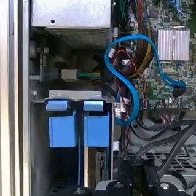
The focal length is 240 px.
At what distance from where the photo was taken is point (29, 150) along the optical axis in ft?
0.667

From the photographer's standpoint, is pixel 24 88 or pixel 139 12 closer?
pixel 24 88

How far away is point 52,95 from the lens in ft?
0.673

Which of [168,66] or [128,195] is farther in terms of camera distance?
[168,66]

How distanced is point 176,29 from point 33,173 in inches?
9.95

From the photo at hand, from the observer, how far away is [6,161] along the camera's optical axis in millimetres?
370

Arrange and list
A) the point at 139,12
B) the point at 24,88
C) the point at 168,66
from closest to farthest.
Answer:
the point at 24,88 < the point at 139,12 < the point at 168,66

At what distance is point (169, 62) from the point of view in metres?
0.328

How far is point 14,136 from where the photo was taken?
0.368 metres

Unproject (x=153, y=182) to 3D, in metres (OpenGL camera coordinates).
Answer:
(0.026, -0.040, -0.114)

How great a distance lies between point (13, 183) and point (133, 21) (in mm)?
291

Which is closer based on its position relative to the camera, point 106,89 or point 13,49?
point 106,89

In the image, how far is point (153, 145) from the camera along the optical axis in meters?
0.340

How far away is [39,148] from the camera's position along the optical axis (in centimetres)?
23.8

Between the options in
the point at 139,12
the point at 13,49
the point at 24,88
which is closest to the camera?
the point at 24,88

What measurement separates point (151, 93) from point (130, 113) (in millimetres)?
66

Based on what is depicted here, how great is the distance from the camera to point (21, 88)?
19.6 centimetres

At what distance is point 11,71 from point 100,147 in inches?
8.45

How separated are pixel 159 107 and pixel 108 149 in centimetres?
14.6

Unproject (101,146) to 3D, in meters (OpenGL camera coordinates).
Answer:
(0.003, -0.041, -0.206)

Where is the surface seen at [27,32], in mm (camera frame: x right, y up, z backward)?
(-54, 51, -193)

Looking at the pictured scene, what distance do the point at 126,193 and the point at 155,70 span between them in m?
0.253

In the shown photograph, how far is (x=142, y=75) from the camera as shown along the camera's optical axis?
13.11 inches
